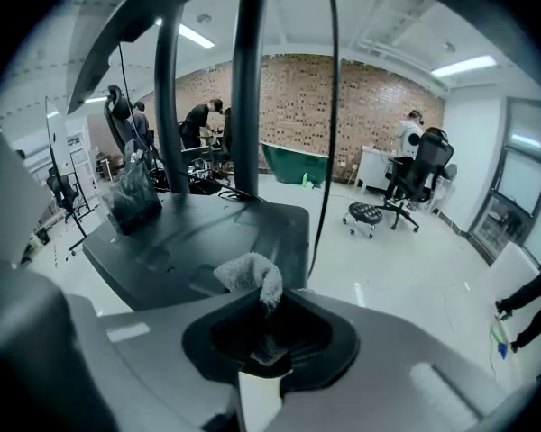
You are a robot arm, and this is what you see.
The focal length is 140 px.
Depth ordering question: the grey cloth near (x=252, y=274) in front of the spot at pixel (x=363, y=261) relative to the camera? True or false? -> True.
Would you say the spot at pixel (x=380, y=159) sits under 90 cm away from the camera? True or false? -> False.
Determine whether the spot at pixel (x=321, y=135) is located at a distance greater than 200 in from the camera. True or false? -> False.
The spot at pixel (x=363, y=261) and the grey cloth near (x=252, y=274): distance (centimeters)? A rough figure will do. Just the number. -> 114
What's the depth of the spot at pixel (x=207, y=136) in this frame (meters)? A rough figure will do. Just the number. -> 1.88
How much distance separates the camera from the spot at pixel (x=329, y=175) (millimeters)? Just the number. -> 125
